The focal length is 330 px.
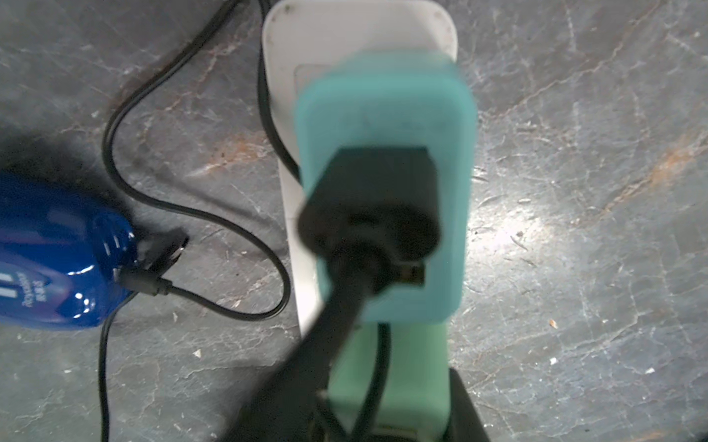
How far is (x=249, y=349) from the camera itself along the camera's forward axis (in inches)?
7.00

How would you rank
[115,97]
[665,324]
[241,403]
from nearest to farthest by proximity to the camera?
[115,97] → [665,324] → [241,403]

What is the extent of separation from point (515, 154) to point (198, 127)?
11.7cm

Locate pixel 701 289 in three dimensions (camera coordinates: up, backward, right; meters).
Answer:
(-0.029, -0.139, 0.158)

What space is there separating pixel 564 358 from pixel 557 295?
0.041 m

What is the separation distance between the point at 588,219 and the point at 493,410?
118 mm

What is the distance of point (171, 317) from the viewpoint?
0.172 m

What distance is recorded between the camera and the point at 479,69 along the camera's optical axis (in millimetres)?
107

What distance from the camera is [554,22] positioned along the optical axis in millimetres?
98

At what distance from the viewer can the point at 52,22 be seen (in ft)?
0.374

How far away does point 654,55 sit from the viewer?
9.9cm

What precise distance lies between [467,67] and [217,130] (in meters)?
0.091

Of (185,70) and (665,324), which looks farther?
(665,324)

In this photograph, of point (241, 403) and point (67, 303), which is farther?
point (241, 403)

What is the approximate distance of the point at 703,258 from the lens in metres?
0.132

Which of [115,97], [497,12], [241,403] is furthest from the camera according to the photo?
[241,403]

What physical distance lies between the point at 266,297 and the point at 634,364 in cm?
18.9

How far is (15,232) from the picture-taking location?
123 mm

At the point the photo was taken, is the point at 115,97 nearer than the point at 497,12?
No

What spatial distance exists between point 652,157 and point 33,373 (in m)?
0.312

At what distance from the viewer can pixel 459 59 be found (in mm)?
106

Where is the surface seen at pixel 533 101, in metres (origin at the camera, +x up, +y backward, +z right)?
(0.039, -0.110, 0.063)

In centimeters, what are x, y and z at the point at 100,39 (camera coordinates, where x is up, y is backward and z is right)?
(5.6, -11.5, -8.3)
